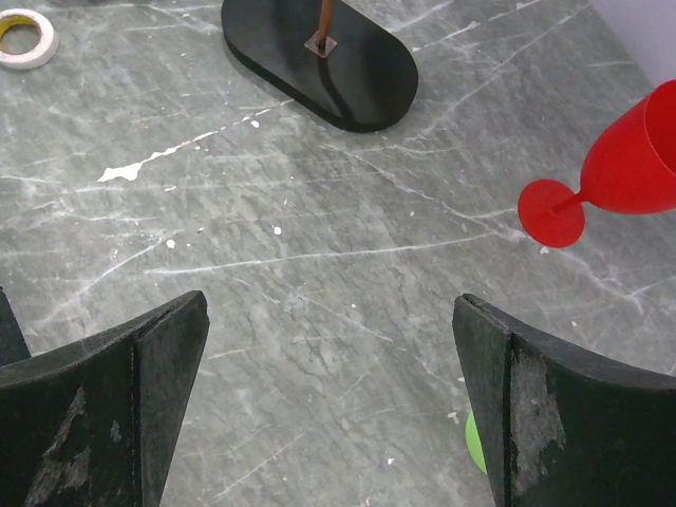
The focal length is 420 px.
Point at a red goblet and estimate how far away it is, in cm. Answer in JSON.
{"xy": [627, 176], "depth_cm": 28.8}
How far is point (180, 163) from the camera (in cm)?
38.8
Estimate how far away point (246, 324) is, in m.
0.359
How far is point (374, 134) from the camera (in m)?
0.424
